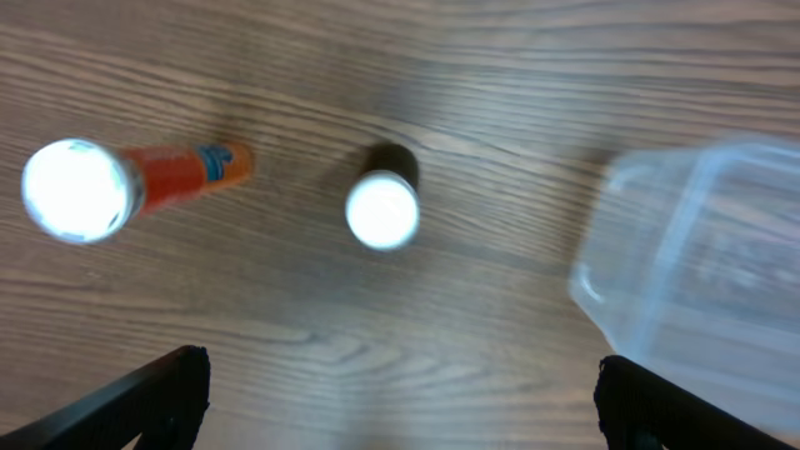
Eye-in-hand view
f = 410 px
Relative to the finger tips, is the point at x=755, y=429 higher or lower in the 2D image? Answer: The point at x=755, y=429 is lower in the 2D image.
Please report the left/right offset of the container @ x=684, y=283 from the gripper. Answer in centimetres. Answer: 20.5 cm right, roughly.
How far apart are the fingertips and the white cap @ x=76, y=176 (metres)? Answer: 0.126 m.
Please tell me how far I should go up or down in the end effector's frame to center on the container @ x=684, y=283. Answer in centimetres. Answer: It's 9.3 cm down.
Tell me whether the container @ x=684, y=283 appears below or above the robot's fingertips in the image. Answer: In the image, the container @ x=684, y=283 is above the robot's fingertips.
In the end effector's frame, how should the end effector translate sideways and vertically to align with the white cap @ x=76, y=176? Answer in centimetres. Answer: Move 10.8 cm left and 2.8 cm up.
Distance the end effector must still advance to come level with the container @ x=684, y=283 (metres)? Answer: About 0.173 m along the axis.
